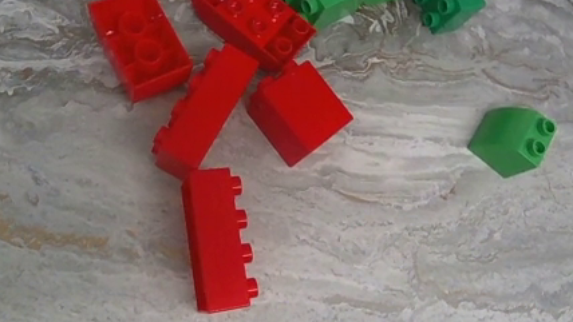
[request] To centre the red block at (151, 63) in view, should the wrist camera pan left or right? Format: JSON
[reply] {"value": "left"}
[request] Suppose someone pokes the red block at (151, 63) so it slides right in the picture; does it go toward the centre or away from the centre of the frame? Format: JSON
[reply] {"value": "toward the centre"}
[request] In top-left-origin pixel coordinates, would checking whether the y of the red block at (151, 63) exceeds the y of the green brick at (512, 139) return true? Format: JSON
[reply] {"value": "no"}
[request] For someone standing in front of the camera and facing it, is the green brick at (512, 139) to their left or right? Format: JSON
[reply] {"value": "left"}
